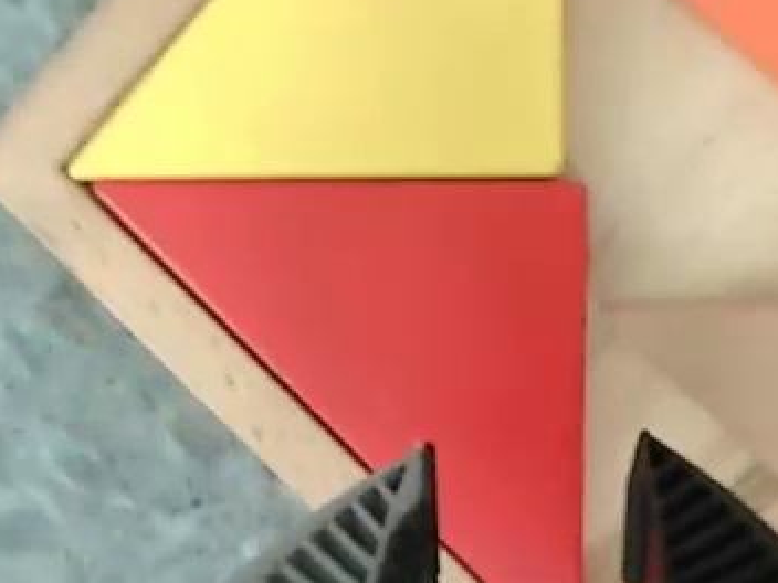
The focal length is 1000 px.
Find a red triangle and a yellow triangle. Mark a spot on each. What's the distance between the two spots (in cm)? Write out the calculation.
Red triangle: pixel (418, 308), depth ≈ 13.2 cm
Yellow triangle: pixel (383, 38), depth ≈ 12.4 cm
Offset in the image plane ≈ 3.3 cm
Depth offset = 13.2 - 12.4 = 0.8 cm
Straight-line distance = sqrt(offset in the image plane^2 + depth offset^2) = sqrt(3.3^2 + 0.8^2) = 3.4 cm
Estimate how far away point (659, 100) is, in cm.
12.8
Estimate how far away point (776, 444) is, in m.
0.134
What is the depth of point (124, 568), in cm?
15.3
